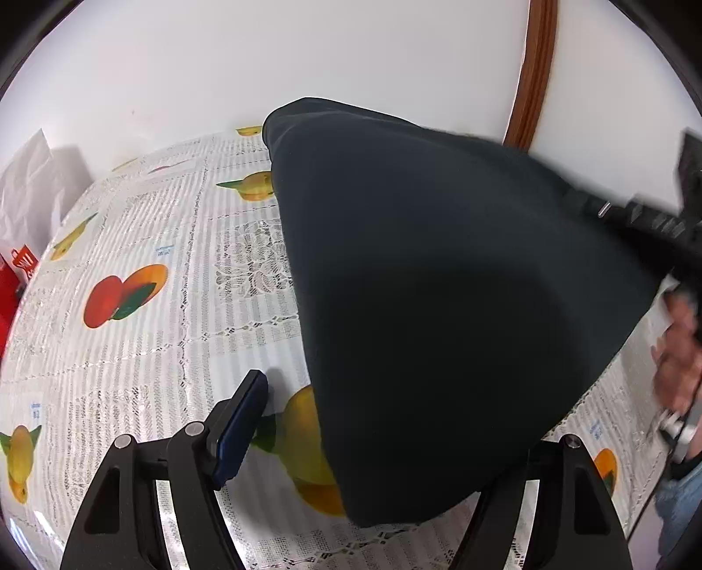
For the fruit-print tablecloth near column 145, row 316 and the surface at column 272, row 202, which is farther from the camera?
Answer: the surface at column 272, row 202
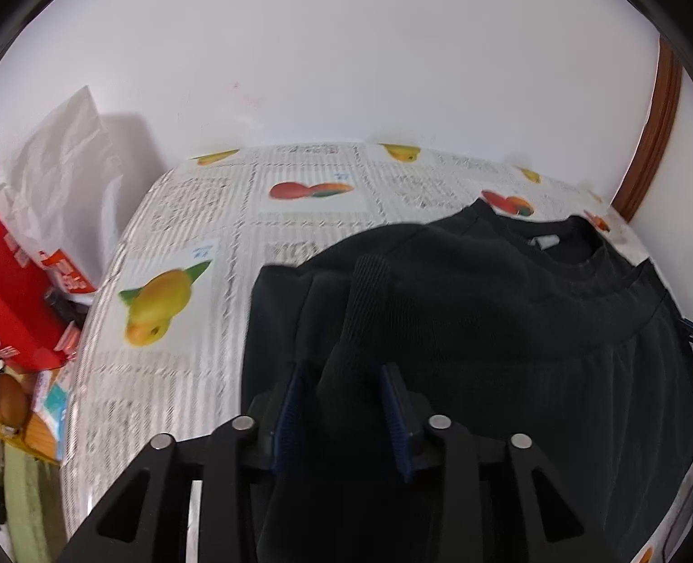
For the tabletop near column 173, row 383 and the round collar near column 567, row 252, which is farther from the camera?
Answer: the round collar
